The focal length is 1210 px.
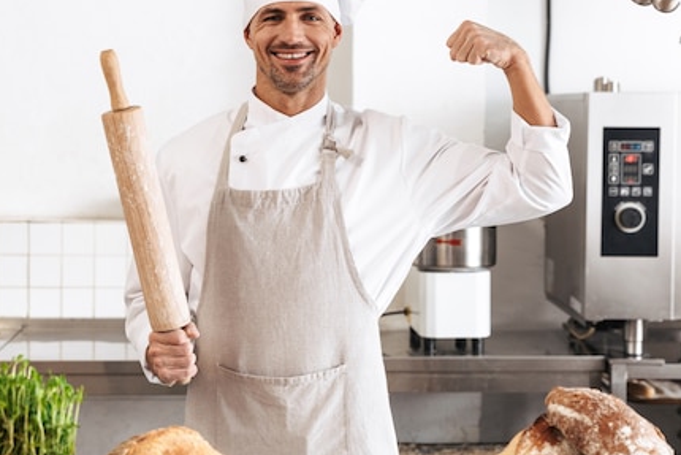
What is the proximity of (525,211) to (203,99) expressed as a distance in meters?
1.66

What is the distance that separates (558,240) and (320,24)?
1.42 m

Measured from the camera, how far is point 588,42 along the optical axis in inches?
146

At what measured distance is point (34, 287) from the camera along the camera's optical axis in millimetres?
3604

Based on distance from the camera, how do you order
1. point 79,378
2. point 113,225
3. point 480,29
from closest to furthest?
point 480,29, point 79,378, point 113,225

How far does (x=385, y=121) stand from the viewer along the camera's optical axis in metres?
2.41

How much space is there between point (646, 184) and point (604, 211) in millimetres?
128

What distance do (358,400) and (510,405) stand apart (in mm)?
1501

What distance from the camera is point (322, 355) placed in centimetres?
225

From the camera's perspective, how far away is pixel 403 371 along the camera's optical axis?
3.13 metres

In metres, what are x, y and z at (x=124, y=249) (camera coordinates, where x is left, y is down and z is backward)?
(0.65, 0.07, -3.62)

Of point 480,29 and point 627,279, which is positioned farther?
point 627,279

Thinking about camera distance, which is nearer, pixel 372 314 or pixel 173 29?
pixel 372 314

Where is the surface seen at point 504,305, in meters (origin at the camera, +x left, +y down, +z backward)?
(-0.50, 0.24, -3.75)

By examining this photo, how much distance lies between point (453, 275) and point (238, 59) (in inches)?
40.4

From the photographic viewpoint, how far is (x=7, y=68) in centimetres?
366

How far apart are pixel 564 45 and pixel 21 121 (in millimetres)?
1673

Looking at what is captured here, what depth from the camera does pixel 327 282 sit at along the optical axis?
2270mm

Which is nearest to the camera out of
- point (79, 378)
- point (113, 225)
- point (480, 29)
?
point (480, 29)

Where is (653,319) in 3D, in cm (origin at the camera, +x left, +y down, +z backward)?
(-81, 24, -317)

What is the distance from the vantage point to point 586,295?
3.18 meters

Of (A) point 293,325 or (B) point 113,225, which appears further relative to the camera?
(B) point 113,225

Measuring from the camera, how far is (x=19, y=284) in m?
3.60
